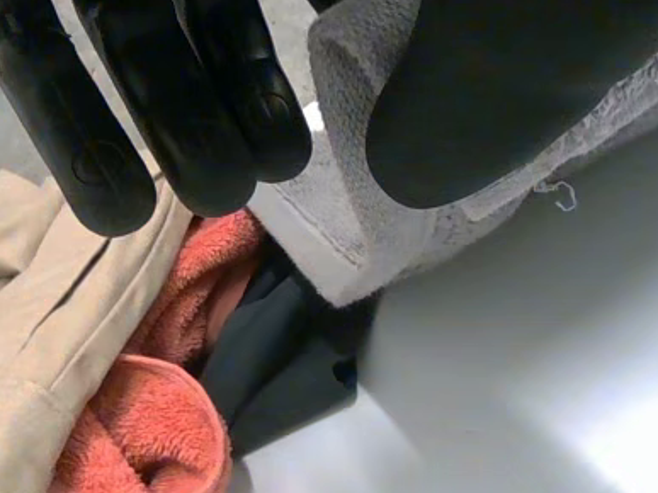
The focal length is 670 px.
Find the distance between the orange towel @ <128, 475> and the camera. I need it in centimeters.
Depth: 22.9 cm.
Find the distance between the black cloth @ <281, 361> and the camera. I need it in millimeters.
The depth is 277 mm.
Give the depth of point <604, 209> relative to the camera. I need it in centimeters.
The depth is 26.2 cm.
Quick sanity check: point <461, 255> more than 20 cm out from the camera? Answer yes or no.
yes
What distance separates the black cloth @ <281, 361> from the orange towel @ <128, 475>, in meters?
roughly 0.076 m
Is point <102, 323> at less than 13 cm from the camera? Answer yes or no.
no
